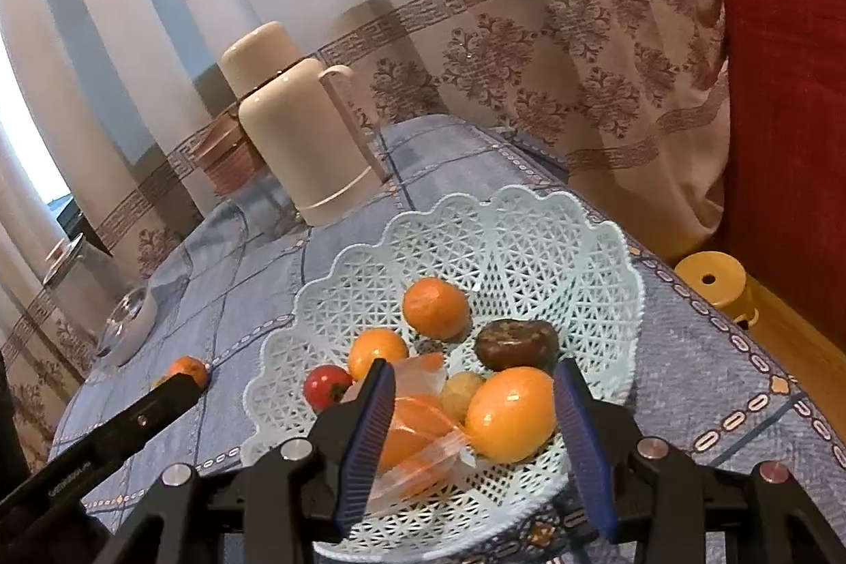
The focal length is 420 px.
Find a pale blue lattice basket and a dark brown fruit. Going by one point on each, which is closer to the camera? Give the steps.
Pale blue lattice basket: pixel (530, 254), depth ≈ 24.8 cm
Dark brown fruit: pixel (515, 345), depth ≈ 19.0 cm
Compare the depths: 19.0 < 24.8
Answer: dark brown fruit
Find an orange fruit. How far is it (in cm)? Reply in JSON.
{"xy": [510, 424], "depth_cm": 16.1}
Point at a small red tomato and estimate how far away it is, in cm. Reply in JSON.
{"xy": [327, 387], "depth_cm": 21.5}
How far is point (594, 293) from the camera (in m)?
0.200
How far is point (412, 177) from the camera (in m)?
0.459
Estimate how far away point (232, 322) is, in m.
0.391
